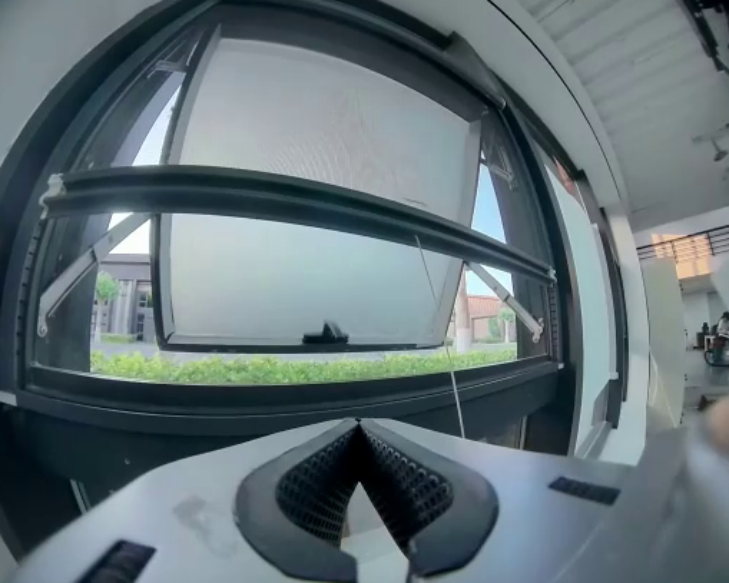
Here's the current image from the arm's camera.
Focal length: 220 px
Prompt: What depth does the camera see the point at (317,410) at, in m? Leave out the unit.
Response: 0.152

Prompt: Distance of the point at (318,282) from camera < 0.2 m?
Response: no

